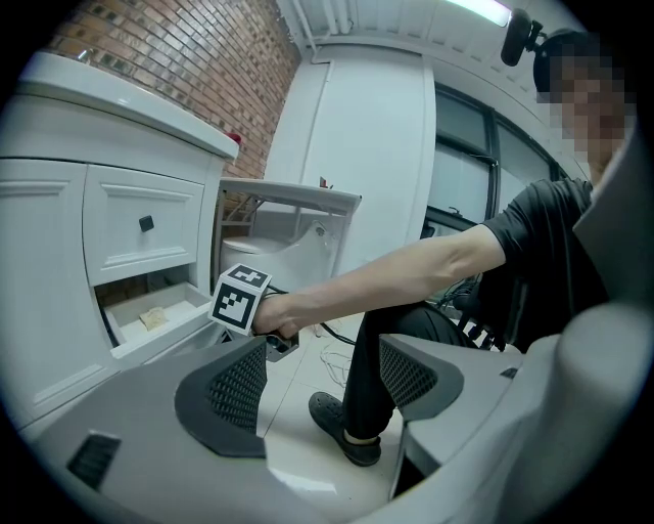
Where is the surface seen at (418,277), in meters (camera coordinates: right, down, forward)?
(0.133, 0.023, 0.204)

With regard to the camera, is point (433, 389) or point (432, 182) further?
point (432, 182)

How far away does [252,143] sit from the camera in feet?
3.00

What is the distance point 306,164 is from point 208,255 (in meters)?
1.04

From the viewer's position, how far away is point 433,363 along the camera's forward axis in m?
0.05

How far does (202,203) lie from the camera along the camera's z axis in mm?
328

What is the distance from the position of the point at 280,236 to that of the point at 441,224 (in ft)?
5.12

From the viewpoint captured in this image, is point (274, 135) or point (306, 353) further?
point (274, 135)

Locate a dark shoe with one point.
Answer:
(338,430)

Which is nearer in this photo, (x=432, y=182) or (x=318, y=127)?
(x=318, y=127)

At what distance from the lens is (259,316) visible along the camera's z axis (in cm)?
21.1

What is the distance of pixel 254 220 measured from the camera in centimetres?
121.9

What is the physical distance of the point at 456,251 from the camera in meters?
0.20

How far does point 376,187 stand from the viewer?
3.398 ft

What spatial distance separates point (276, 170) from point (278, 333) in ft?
4.33

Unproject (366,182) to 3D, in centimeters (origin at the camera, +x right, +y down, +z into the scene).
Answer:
(28.9, -58.0, 104.2)

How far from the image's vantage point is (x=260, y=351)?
77mm

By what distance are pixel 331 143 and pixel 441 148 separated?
1.21 m
